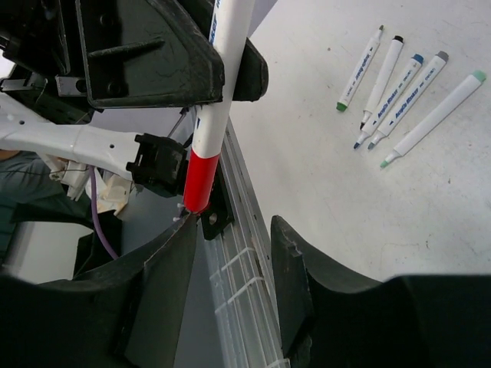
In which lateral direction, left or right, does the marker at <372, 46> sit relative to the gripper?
right
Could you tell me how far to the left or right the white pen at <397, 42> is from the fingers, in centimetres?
17.3 to the right
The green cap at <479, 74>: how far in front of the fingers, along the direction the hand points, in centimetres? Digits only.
15.7
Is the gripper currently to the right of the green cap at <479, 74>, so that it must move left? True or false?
false
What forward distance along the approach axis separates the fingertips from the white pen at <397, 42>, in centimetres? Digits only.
25.3
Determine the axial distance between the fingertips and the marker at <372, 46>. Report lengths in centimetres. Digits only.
27.7
